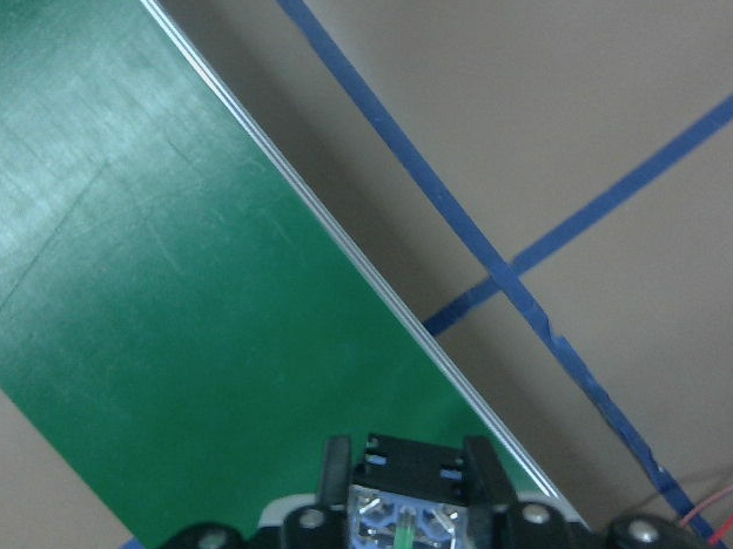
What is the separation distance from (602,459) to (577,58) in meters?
0.200

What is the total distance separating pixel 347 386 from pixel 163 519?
0.322 feet

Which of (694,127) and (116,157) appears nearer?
(116,157)

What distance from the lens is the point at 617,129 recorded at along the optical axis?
0.839ft

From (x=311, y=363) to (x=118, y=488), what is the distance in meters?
0.100

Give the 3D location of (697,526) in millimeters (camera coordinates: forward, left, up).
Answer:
(283, -172, -131)

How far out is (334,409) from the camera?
21.7 cm

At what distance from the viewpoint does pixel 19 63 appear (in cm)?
20.5

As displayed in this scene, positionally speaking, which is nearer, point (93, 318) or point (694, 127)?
point (93, 318)

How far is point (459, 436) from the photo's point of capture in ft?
0.701

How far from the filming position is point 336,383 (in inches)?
8.45

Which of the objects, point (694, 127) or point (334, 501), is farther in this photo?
point (694, 127)

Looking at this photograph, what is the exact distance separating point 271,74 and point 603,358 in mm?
216

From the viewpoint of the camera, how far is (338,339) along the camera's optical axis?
0.695ft

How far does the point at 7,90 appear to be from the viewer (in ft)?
0.680

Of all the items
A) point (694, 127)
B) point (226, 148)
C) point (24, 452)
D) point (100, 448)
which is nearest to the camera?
point (226, 148)

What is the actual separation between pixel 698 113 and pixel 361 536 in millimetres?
246

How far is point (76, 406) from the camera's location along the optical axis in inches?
8.83

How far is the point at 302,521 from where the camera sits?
0.360 feet

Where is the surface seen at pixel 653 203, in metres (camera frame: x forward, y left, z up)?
(0.260, -0.137, 0.034)

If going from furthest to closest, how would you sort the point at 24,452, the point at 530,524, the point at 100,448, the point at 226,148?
the point at 24,452
the point at 100,448
the point at 226,148
the point at 530,524

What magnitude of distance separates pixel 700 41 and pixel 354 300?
0.199 m

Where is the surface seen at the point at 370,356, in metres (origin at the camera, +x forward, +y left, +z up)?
(0.212, -0.002, -0.032)
